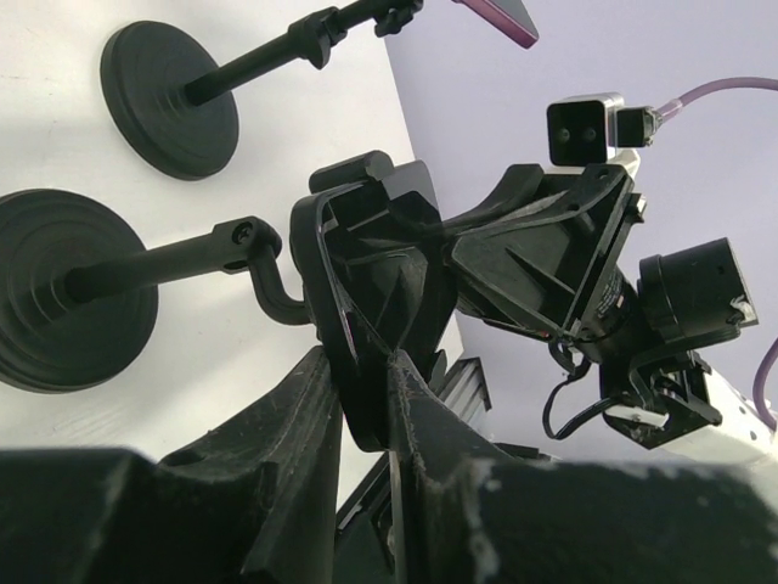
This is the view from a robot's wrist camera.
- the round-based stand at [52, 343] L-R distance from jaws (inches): left 6.6
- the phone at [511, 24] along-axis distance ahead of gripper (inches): 7.1
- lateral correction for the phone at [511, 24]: right
